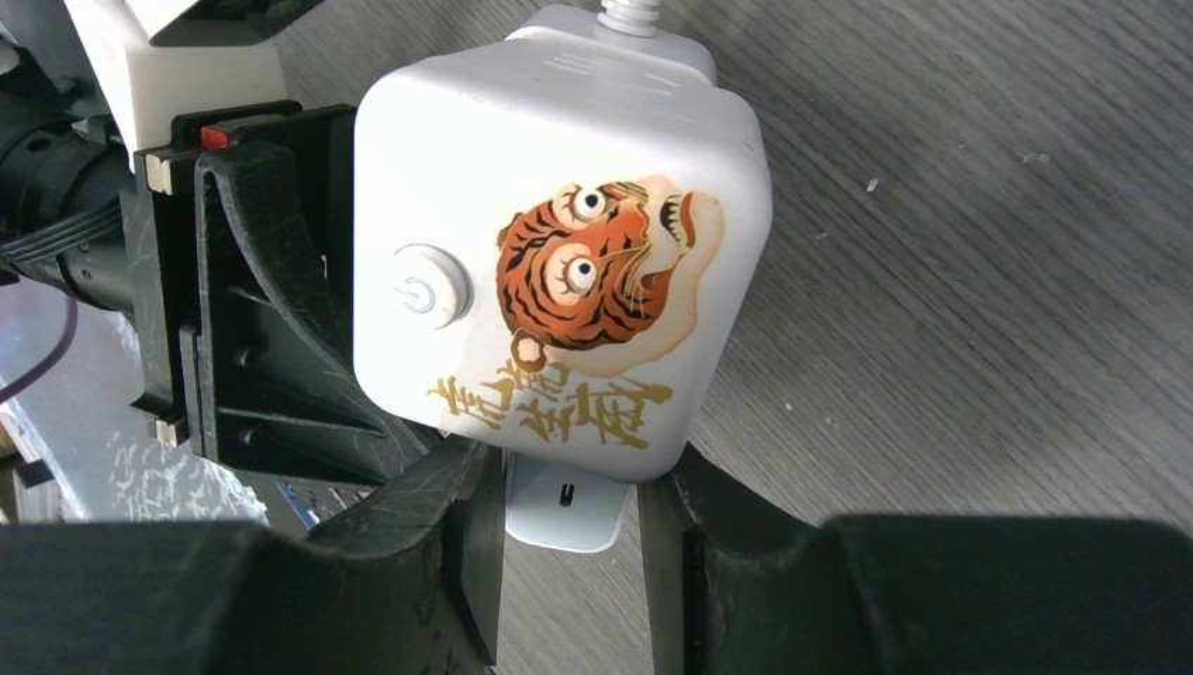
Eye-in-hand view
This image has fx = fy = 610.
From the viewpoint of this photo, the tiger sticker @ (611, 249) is 3.2 inches away.
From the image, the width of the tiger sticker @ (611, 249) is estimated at 1.1 inches.
